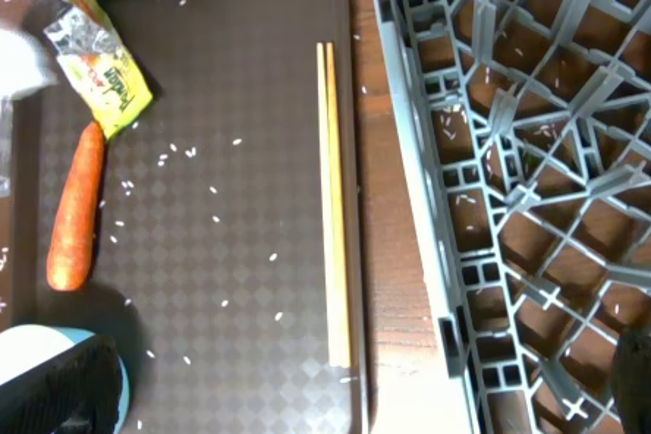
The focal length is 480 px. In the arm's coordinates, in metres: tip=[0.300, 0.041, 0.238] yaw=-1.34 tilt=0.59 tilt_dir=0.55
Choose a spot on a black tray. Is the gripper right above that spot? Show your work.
Black tray: pixel (254, 405)
Where the gripper would land: (430, 305)
Error right in the picture ≈ -0.139 m
Error up in the picture ≈ -0.086 m
Picture right, in the arm's axes = (cos(yaw), sin(yaw)) = (cos(-1.34), sin(-1.34)) = (0.229, -0.973)
Picture up, in the arm's axes = (-sin(yaw), cos(yaw)) = (0.973, 0.229)
Move = error right · picture right + error up · picture up = -0.139 · (0.229, -0.973) + (-0.086) · (0.973, 0.229) = (-0.116, 0.116) m
Goal = tip + move = (0.300, 0.041) + (-0.116, 0.116) = (0.184, 0.157) m
Distance to move = √((-0.116)² + 0.116²) = 0.164 m
Lined up (within 0.02 m)? 0.164 ≥ 0.02, so no
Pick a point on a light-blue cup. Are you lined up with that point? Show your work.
Light-blue cup: pixel (24, 346)
Where the gripper would land: (430, 305)
Error right in the picture ≈ -0.300 m
Error up in the picture ≈ -0.044 m
Picture right, in the arm's axes = (cos(yaw), sin(yaw)) = (cos(-1.34), sin(-1.34)) = (0.229, -0.973)
Picture up, in the arm's axes = (-sin(yaw), cos(yaw)) = (0.973, 0.229)
Move = error right · picture right + error up · picture up = -0.300 · (0.229, -0.973) + (-0.044) · (0.973, 0.229) = (-0.112, 0.282) m
Goal = tip + move = (0.300, 0.041) + (-0.112, 0.282) = (0.188, 0.323) m
Distance to move = √((-0.112)² + 0.282²) = 0.303 m
Lined up (within 0.02 m)? 0.303 ≥ 0.02, so no
